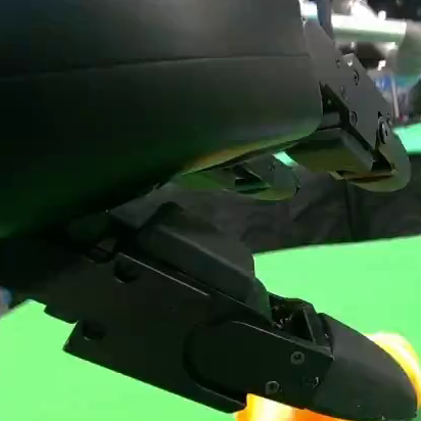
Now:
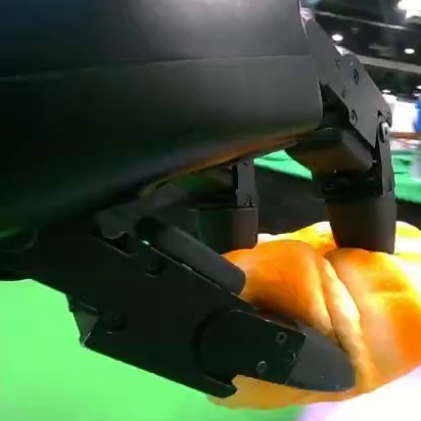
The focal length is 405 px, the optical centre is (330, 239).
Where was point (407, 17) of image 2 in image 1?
out of view
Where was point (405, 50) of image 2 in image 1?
out of view
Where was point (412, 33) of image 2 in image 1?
out of view
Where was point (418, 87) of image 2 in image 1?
out of view
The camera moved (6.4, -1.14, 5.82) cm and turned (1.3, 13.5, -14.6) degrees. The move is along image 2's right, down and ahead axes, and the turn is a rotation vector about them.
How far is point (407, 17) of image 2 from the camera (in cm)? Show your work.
Same point in image 1: out of view, so can't triangulate
Estimated depth: about 492.9 cm
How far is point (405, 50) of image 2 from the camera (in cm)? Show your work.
Same point in image 1: out of view, so can't triangulate
Estimated depth: about 504.5 cm
